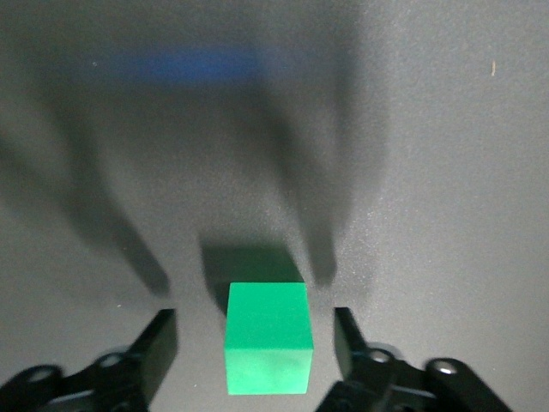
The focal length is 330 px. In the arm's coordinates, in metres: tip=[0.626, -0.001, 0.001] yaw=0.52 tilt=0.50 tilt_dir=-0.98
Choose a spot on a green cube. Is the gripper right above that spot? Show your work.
Green cube: pixel (268, 334)
Spot straight below the gripper: (256, 335)
Offset right in the image ~ 0.006 m
Offset up in the image ~ 0.027 m
Image right, in the arm's axes = (cos(yaw), sin(yaw)) = (cos(0.52), sin(0.52)) = (0.868, 0.497)
Image up, in the arm's axes = (-sin(yaw), cos(yaw)) = (-0.497, 0.868)
Move = offset right * image right + offset up * image up = 0.006 * (0.868, 0.497) + 0.027 * (-0.497, 0.868) = (-0.008, 0.026) m
New position = tip + move = (0.626, -0.001) + (-0.008, 0.026) = (0.618, 0.025) m
Distance to move = sqrt((-0.008)**2 + 0.026**2) = 0.027 m
Lined up (within 0.02 m)? 0.027 >= 0.02, so no
